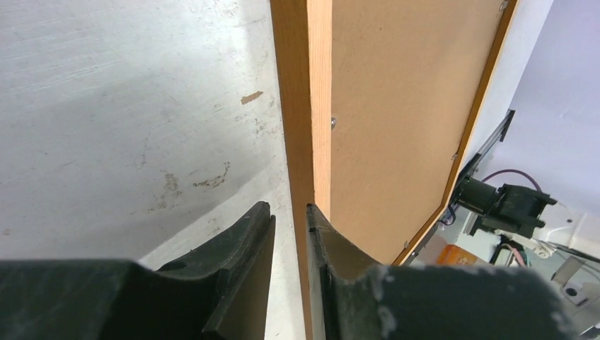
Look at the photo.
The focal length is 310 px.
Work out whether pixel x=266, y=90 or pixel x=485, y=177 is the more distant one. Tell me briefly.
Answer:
Probably pixel x=485, y=177.
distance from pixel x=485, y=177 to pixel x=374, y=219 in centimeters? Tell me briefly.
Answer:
roughly 72.2 cm
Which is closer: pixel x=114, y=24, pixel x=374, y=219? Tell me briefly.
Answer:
I'd say pixel x=114, y=24.
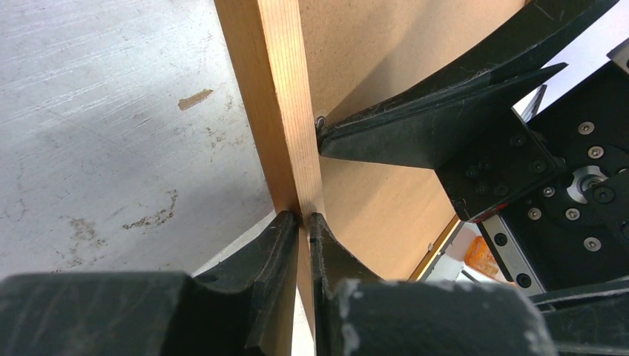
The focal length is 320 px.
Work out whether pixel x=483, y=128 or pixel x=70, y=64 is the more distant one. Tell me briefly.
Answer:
Probably pixel x=483, y=128.
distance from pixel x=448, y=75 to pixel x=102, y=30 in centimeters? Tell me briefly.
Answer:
roughly 12.2 cm
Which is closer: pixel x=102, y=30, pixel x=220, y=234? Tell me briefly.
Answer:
I'd say pixel x=102, y=30.
